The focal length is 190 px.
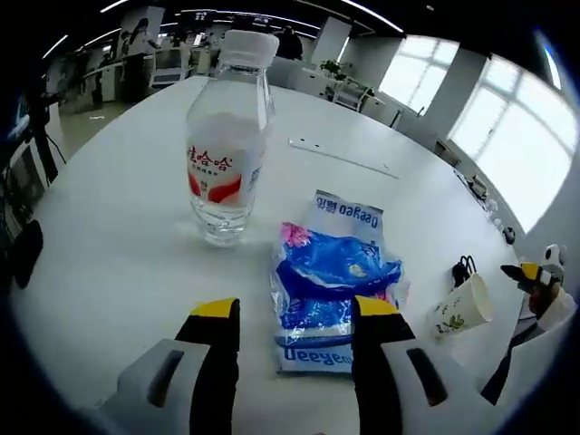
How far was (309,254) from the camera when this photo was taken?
0.561 feet

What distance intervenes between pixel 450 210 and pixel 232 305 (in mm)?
636

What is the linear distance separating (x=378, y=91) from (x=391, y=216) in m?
4.518

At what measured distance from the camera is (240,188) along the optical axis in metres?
0.122

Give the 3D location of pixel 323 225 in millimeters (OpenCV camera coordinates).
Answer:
(34, 12, 228)

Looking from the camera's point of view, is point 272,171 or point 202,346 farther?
point 272,171

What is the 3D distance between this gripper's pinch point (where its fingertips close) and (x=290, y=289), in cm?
0.9

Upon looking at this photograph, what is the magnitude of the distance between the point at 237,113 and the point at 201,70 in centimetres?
508.6

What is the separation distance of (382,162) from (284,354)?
1.592ft

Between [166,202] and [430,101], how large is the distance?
3.617 meters

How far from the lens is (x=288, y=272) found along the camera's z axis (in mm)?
130

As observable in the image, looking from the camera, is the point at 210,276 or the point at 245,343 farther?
the point at 210,276

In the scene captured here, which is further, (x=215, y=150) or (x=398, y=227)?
(x=398, y=227)

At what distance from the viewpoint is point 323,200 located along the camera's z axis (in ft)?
0.808

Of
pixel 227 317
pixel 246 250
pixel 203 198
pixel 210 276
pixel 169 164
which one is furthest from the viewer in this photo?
pixel 169 164

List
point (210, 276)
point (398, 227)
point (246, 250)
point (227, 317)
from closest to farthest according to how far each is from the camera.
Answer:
1. point (227, 317)
2. point (210, 276)
3. point (246, 250)
4. point (398, 227)

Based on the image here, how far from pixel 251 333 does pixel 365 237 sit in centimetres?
17.1

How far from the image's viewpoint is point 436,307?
182mm

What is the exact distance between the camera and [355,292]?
5.84 inches

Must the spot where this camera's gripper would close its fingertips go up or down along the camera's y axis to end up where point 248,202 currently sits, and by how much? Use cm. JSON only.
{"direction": "up", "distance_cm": 6.0}

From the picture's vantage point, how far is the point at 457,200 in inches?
22.15

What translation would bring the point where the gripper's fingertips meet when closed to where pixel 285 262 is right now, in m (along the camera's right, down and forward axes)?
(-0.004, -0.018, 0.006)

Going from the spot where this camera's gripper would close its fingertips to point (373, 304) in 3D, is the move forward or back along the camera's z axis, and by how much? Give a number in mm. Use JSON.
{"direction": "back", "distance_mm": 32}

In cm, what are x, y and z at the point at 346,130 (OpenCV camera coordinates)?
(16.0, -26.8, 54.4)

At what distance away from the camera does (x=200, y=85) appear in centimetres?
52.1

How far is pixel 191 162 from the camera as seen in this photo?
0.106 metres

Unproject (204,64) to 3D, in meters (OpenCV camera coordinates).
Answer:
(-2.151, -3.554, 3.074)
